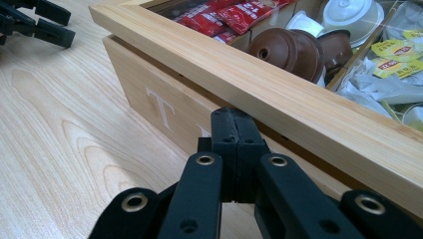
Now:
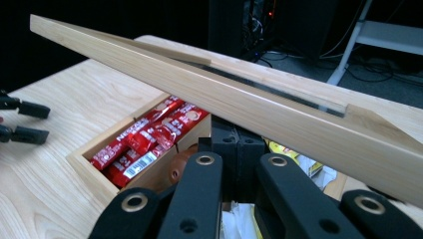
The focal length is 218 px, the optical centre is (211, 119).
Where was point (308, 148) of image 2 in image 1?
moved
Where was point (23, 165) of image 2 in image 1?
[45, 73]
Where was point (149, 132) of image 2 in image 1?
[212, 15]
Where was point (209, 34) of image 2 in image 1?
out of view
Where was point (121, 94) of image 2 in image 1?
hidden
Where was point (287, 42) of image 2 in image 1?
out of view
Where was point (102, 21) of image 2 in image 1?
out of view
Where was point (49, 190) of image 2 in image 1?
[77, 98]
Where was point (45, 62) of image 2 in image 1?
out of view
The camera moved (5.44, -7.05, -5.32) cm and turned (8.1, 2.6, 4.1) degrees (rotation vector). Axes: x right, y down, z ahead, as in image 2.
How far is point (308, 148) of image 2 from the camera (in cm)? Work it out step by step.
In image 1: it moved, so can't triangulate
Estimated depth ≈ 7.2 cm
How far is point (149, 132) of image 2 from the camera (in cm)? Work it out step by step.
In image 1: (212, 15)
Lens distortion: small
Corrected for the turn = (212, 15) rotated by (-8.1, -2.6, -4.1) degrees = (196, 51)
Disparity in y = 51 - 132 = -81 px
Pixels from centre = 51 - 119 = -68 px
Depth = (focal length * move down - pixels from centre * move ahead) / disparity = (218 * (-7.05) - (-68) * (-5.32)) / (-81) = (-1536.9 - 361.76) / (-81) = -1898.66 / (-81) = 23.4 cm
